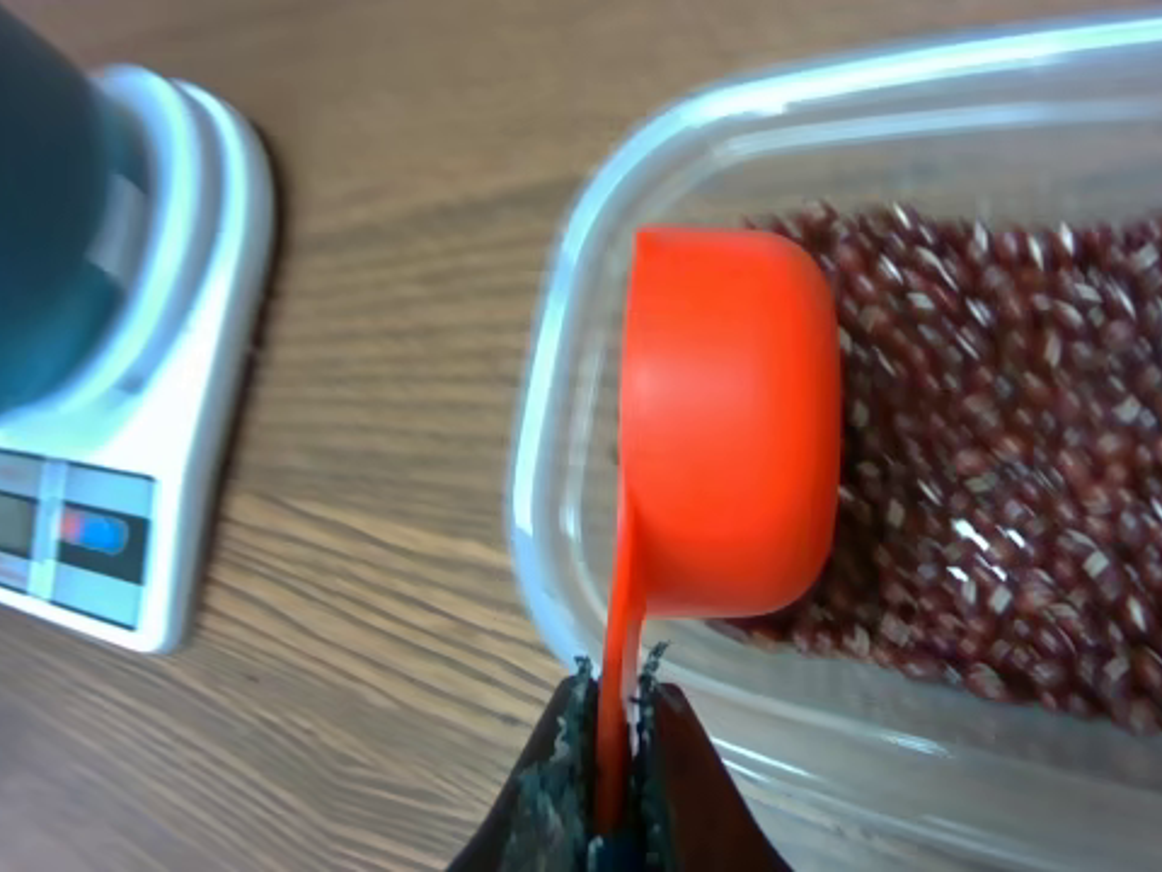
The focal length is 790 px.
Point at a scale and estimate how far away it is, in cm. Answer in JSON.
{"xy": [83, 480], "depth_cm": 29.9}
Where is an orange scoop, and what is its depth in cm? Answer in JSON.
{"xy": [729, 376], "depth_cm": 10.4}
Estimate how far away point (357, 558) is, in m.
0.257
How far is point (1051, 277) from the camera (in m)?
0.150
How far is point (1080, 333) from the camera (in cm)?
14.9
